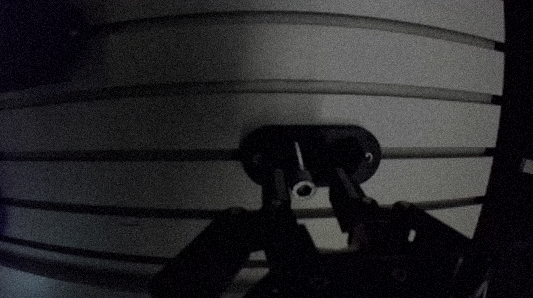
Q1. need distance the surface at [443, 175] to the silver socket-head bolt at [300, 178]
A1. The surface at [443, 175] and the silver socket-head bolt at [300, 178] sit about 15.0cm from each other.

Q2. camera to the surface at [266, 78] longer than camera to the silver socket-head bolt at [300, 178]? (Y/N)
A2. Y

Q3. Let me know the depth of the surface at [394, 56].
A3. Seen from the camera, the surface at [394, 56] lies at a depth of 20.3cm.

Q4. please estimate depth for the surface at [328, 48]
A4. Along the camera's viewing axis, the surface at [328, 48] is 20.3cm out.

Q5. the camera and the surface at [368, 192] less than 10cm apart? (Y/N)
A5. N

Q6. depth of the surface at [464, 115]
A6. From the lens, the surface at [464, 115] is about 21.6cm away.

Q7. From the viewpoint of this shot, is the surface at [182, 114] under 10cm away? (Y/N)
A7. N

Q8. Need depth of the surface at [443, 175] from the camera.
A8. Measured from the camera, the surface at [443, 175] is 23.1cm away.

